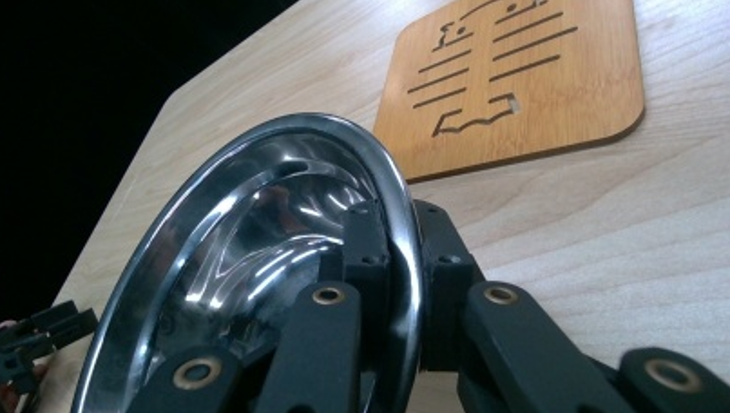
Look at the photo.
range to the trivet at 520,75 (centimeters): 19.8
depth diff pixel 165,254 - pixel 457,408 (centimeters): 2.9
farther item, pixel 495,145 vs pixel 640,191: pixel 495,145
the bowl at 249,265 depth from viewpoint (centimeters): 17.5
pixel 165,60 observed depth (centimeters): 128.1
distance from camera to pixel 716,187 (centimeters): 12.6
